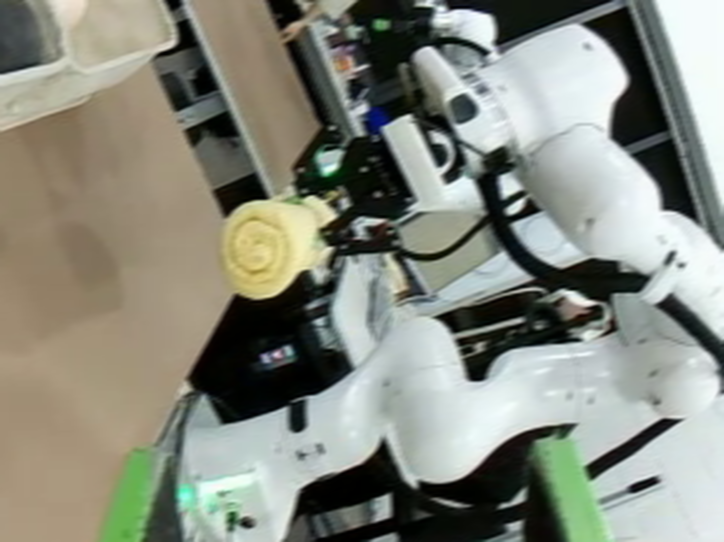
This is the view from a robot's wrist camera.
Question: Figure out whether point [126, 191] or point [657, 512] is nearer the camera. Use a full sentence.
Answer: Of point [657, 512] and point [126, 191], the camera is closer to point [126, 191].

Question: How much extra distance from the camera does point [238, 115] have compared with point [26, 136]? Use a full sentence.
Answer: The additional distance from the camera to point [238, 115], beyond point [26, 136], is 1192mm.

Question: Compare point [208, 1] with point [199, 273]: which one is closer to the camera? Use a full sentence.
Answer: In this photo, of point [208, 1] and point [199, 273], the one closer to the camera is point [199, 273].

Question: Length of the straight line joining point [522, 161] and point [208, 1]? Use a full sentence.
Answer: The vector from point [522, 161] to point [208, 1] has a length of 1448mm.

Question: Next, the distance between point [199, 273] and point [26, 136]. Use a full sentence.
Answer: A straight line from point [199, 273] to point [26, 136] would be 348mm long.

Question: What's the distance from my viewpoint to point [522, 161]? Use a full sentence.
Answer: The distance between the lens and point [522, 161] is 759mm.

